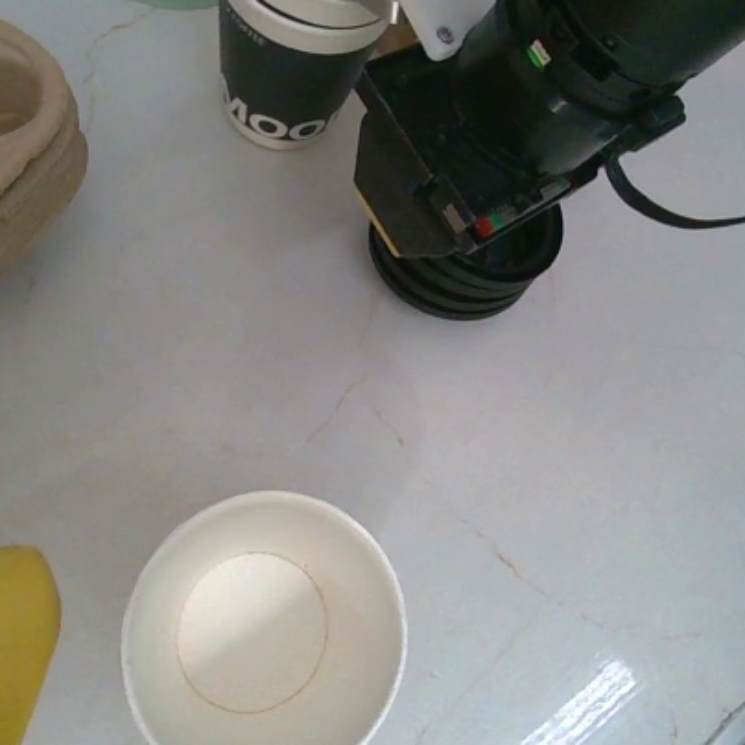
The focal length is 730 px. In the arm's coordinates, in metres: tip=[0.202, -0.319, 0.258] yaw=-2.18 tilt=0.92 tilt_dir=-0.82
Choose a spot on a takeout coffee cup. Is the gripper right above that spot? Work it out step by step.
Takeout coffee cup: pixel (266, 626)
Going straight down, the gripper lands at: (263, 634)
Offset right in the image ~ 0.000 m
Offset up in the image ~ 0.003 m
Image right, in the arm's axes = (cos(yaw), sin(yaw)) = (cos(-2.18), sin(-2.18)) = (-0.572, -0.820)
Image up, in the arm's axes = (-sin(yaw), cos(yaw)) = (0.820, -0.572)
Move = offset right * image right + offset up * image up = 0.000 * (-0.572, -0.820) + 0.003 * (0.820, -0.572) = (0.002, -0.002) m
Target = tip + move = (0.202, -0.319) + (0.002, -0.002) = (0.204, -0.321) m
Distance to move = sqrt(0.002**2 + (-0.002)**2) = 0.003 m
Lined up (within 0.02 m)? 0.003 < 0.02, so yes
